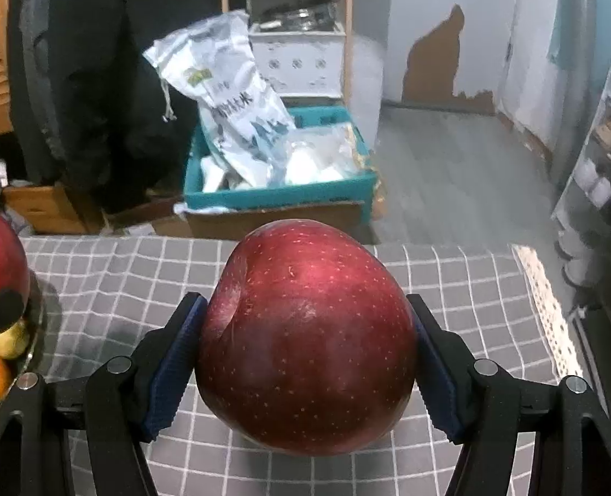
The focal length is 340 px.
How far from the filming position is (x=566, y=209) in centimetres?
97.4

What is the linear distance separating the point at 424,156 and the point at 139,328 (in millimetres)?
1253

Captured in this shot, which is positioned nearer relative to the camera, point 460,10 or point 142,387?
point 142,387

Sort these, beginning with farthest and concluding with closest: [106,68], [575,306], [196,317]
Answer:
[575,306], [106,68], [196,317]

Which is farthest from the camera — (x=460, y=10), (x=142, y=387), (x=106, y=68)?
(x=460, y=10)

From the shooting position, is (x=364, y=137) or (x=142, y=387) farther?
(x=364, y=137)

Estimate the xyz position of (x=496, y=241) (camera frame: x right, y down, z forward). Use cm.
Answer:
(62.1, -0.6, 97.3)

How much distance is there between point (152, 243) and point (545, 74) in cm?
177.0

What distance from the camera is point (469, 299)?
1.288ft

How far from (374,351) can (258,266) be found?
1.47 inches

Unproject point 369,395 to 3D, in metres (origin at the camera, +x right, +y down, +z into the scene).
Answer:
(0.016, 0.036, 0.076)

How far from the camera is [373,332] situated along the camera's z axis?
80 millimetres

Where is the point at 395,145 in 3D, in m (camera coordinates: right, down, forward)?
(0.384, -0.430, 1.347)

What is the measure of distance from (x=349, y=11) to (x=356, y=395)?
2.602 ft

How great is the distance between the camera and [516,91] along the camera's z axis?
4.565 feet

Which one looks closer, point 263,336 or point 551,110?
point 263,336

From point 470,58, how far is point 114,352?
6.071ft

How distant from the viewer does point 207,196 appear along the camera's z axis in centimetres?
56.4

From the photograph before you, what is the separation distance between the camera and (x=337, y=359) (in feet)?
0.24

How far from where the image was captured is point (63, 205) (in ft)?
2.70

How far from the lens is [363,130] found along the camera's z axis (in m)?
1.21

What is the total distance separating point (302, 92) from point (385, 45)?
1.499 feet

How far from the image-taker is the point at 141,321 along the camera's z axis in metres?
0.37
